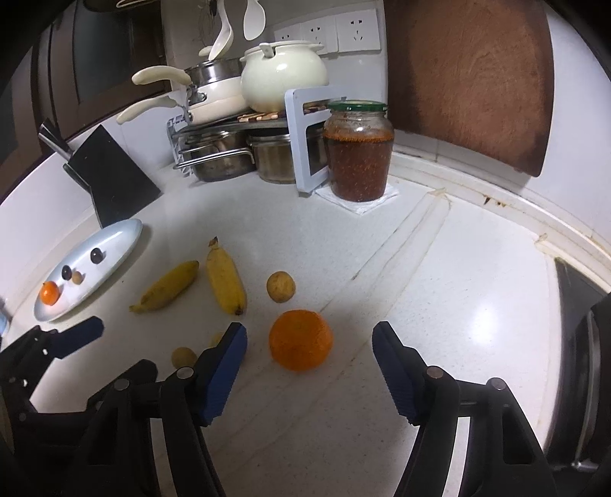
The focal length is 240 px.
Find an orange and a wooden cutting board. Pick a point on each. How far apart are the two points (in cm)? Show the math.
Orange: at (300, 335), depth ≈ 15.3 cm
Wooden cutting board: at (448, 86), depth ≈ 22.3 cm
Gap across the image ≈ 36.8 cm
Depth gap = 22.3 - 15.3 = 7.0 cm
Distance = √(gap across the image² + depth gap²) = √(36.8² + 7.0²) = 37.5 cm
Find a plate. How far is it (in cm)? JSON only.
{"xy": [117, 239], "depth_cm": 34.3}
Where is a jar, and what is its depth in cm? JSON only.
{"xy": [359, 135], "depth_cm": 26.3}
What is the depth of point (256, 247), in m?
0.282
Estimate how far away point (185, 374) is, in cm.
7.1
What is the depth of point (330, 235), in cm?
28.7
